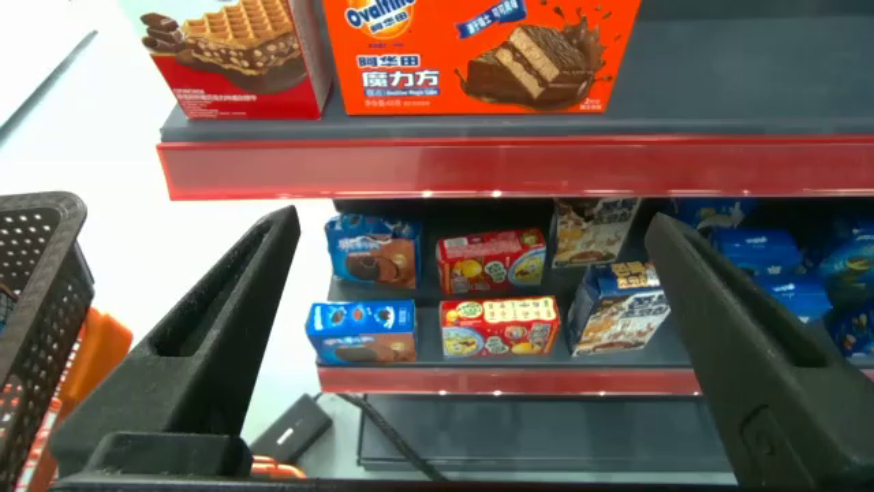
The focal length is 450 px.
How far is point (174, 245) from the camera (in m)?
1.34
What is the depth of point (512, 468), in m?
0.93
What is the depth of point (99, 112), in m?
1.69
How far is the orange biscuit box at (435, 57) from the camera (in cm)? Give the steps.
Physical size ≈ 16.2 cm
Endpoints: (335, 57), (620, 57)
Size in the image = 620 - 335 = 285 px
Depth = focal length * physical size / size in the image = 450 * 16.2 / 285 = 25.6 cm
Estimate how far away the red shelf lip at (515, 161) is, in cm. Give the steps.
Physical size ≈ 3.6 cm
Endpoints: (515, 139), (515, 196)
Size in the image = 196 - 139 = 57 px
Depth = focal length * physical size / size in the image = 450 * 3.6 / 57 = 28.4 cm
